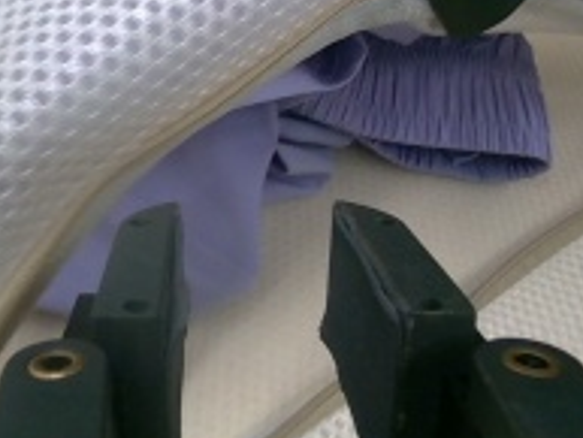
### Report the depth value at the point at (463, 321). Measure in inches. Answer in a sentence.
From where the picture was taken, the point at (463, 321) is about 3.1 in away.

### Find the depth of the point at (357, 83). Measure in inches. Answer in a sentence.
From the look of it, the point at (357, 83) is 9.0 in from the camera.

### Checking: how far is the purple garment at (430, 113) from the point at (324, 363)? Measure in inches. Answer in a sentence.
Measured point to point, the purple garment at (430, 113) and the point at (324, 363) are 3.8 in apart.

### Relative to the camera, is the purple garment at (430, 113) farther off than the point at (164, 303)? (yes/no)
yes

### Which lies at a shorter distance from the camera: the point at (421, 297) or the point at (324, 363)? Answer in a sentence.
The point at (421, 297) and the point at (324, 363) differ in depth, and the closer of them is the point at (421, 297).

